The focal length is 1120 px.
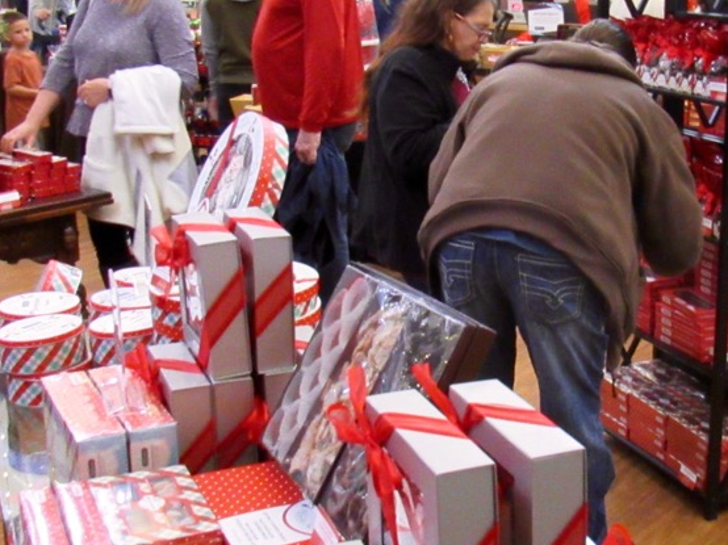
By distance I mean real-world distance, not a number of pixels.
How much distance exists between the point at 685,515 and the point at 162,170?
210 centimetres

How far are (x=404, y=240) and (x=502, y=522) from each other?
2.38 m

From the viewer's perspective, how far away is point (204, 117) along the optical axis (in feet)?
22.9

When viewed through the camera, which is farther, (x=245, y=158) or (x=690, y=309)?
(x=690, y=309)

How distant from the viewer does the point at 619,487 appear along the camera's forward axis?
11.6 ft

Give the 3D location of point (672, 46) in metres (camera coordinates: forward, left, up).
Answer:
(3.30, -0.94, 0.69)

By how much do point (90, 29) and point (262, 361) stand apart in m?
2.48

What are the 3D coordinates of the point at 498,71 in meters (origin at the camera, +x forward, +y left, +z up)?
(2.51, -0.30, 0.46)

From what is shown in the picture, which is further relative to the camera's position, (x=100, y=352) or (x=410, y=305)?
(x=100, y=352)

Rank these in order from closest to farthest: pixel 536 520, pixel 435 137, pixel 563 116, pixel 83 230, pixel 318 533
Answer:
pixel 536 520
pixel 318 533
pixel 563 116
pixel 435 137
pixel 83 230

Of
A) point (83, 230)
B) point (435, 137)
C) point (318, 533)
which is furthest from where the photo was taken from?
point (83, 230)

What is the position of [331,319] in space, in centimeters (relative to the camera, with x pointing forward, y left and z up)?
(176, 5, -7)

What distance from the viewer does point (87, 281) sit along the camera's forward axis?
221 inches

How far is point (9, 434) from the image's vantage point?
2220 millimetres

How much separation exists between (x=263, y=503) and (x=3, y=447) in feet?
2.41

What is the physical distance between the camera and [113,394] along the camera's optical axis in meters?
1.93

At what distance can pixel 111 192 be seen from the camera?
13.1 feet

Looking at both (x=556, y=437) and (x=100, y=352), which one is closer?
(x=556, y=437)

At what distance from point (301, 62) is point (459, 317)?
2.49 meters

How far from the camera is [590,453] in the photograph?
2461 mm

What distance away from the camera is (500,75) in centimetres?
248

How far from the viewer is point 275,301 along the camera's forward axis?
1837mm

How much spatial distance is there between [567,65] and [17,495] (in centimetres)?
136
